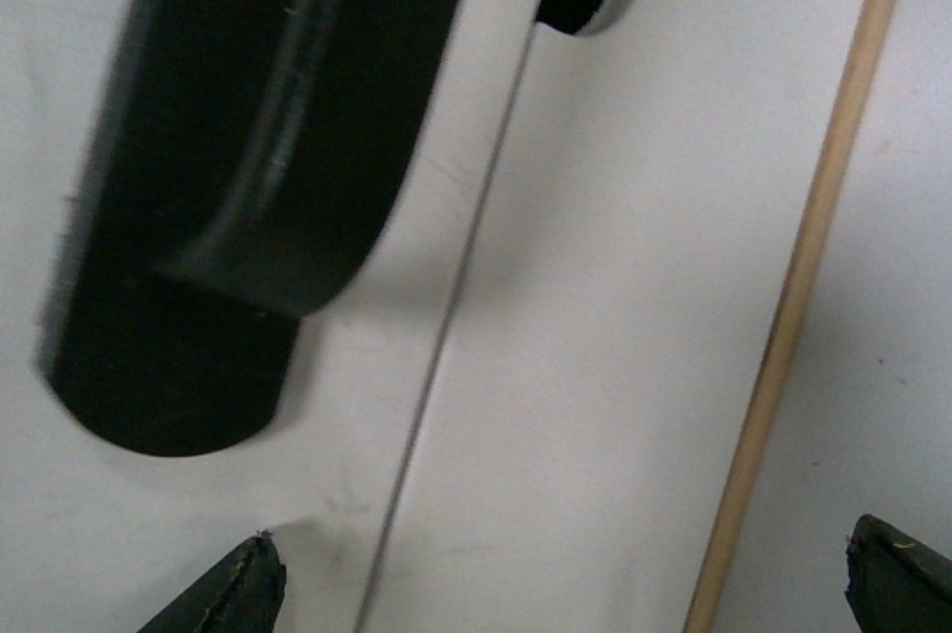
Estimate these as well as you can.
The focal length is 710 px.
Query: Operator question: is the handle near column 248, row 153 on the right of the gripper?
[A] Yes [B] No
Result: B
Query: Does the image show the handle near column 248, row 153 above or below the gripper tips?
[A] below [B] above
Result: B
